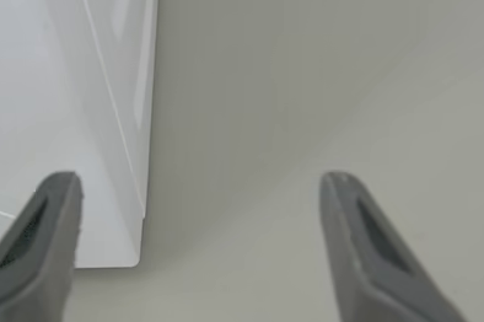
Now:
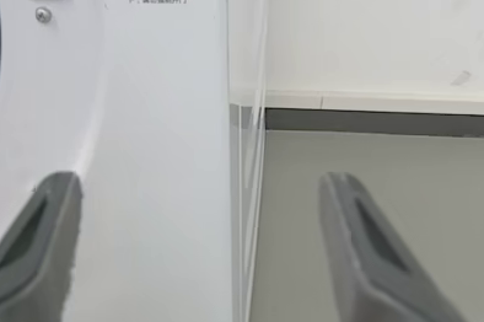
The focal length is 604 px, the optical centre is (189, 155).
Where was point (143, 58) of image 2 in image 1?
out of view
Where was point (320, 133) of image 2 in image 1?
out of view
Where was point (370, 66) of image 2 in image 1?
out of view
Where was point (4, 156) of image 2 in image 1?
out of view
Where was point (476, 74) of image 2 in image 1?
out of view
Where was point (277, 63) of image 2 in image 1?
out of view
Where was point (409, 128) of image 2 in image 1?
out of view
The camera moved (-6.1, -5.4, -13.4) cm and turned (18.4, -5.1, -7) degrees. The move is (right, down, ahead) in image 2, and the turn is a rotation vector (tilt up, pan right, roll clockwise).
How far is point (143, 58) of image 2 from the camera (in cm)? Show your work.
In image 1: out of view, so can't triangulate
Depth: about 31.5 cm
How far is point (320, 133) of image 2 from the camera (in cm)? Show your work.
In image 1: out of view, so can't triangulate
Depth: about 101.7 cm
